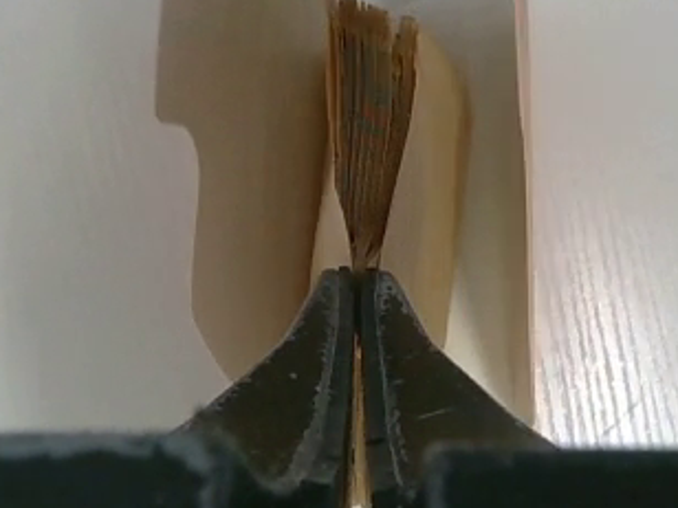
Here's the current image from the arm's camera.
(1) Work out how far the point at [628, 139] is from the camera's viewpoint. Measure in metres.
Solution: Roughly 0.254 metres
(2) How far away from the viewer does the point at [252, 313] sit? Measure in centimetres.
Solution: Roughly 26.2 centimetres
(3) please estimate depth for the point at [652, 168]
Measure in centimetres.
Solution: Roughly 25.4 centimetres
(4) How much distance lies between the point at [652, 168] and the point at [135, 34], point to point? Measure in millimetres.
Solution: Roughly 163 millimetres
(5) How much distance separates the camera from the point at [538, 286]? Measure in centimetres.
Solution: Roughly 25.8 centimetres
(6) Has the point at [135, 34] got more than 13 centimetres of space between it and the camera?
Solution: Yep
